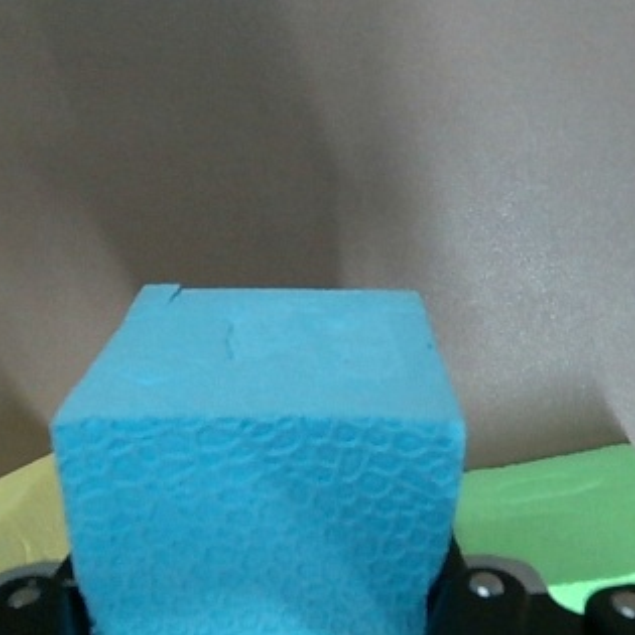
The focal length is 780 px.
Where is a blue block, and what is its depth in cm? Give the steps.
Position in the image: (263, 444)
Edge pixels: (65, 496), (456, 496)
Size in pixels = 456 - 65 = 391 px
True size ~ 5.7 cm
Distance from the camera = focal length * true size / size in pixels = 780 * 5.7 / 391 = 11.4 cm
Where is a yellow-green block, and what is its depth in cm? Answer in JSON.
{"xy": [593, 521], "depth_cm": 20.8}
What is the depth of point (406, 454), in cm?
11.3
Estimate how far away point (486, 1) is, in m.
0.221
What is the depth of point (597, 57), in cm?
22.2
